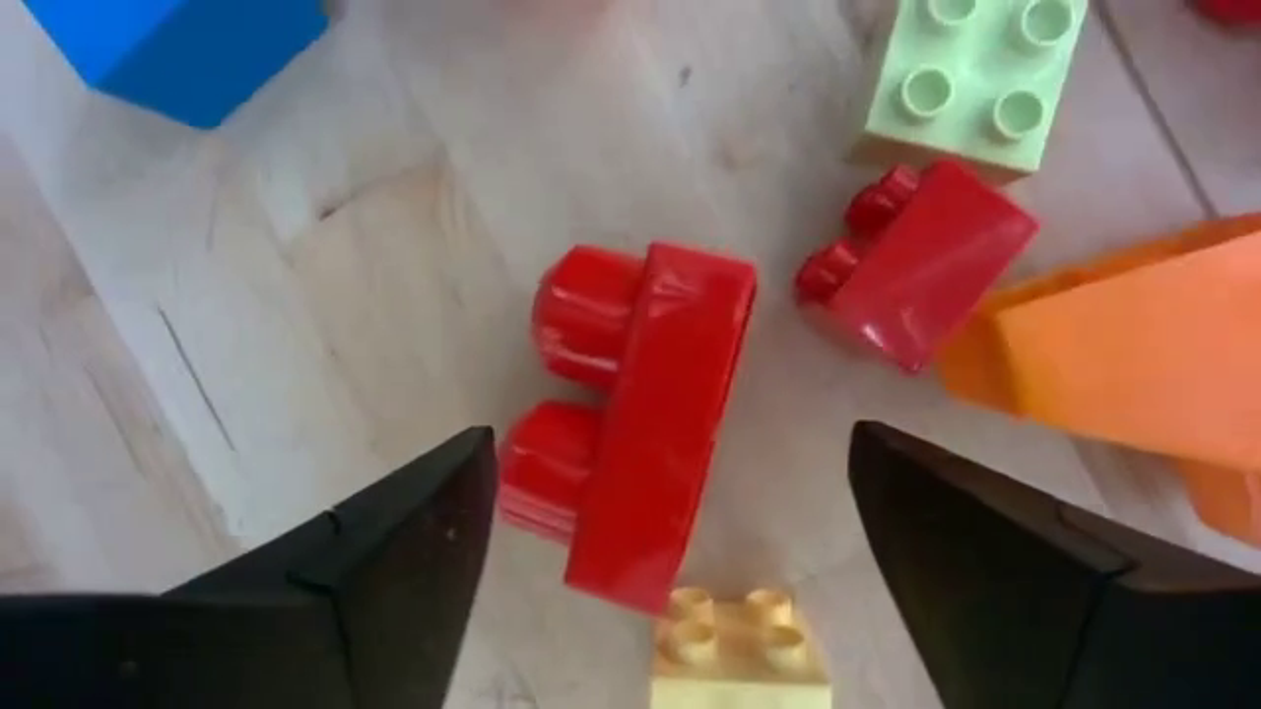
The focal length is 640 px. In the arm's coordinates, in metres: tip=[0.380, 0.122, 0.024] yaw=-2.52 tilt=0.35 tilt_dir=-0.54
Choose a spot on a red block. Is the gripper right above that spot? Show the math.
Red block: at (631, 450)
Spot straight below the gripper: (691, 458)
Offset right in the picture ≈ -0.010 m
Offset up in the picture ≈ 0.001 m
Picture right, in the arm's axes = (cos(yaw), sin(yaw)) = (cos(-2.52), sin(-2.52)) = (-0.813, -0.582)
Picture up, in the arm's axes = (-sin(yaw), cos(yaw)) = (0.582, -0.813)
Move = offset right × picture right + offset up × picture up = -0.010 × (-0.813, -0.582) + 0.001 × (0.582, -0.813) = (0.009, 0.005) m
Goal = tip + move = (0.380, 0.122) + (0.009, 0.005) = (0.389, 0.127) m
Length of the move = √(0.009² + 0.005²) = 0.010 m
Lined up (within 0.02 m)? 0.010 < 0.02, so yes
